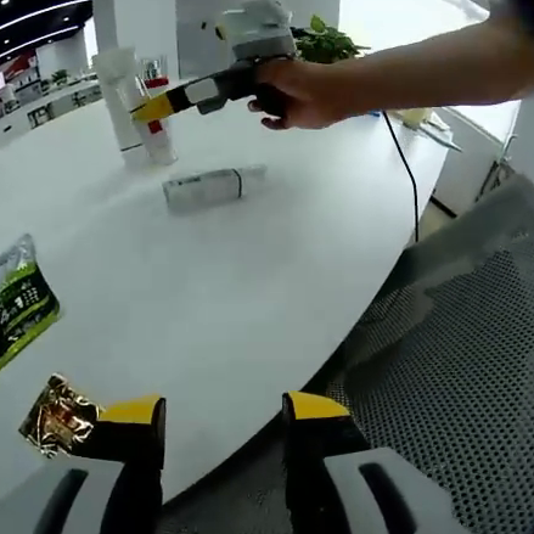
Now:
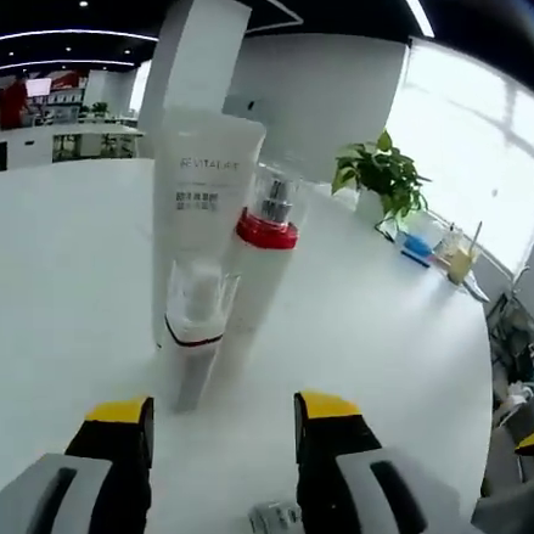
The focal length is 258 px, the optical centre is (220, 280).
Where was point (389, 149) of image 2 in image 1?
[324, 29]
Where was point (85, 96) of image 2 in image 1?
[41, 72]
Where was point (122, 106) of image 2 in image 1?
[80, 66]
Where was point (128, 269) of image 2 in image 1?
[111, 143]
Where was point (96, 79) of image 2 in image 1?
[46, 53]
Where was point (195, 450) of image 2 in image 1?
[147, 185]
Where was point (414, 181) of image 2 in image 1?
[352, 50]
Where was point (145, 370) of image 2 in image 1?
[123, 169]
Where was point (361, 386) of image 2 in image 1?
[264, 155]
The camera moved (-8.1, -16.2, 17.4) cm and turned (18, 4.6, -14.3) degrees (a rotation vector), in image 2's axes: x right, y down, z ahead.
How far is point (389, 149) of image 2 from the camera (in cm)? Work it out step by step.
Match in image 1: (324, 29)
Lens distortion: too large to triangulate
Depth by eye ~ 76.4 cm
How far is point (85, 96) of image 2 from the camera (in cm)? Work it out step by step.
Match in image 1: (41, 72)
Lens distortion: too large to triangulate
Depth by eye ~ 398.3 cm
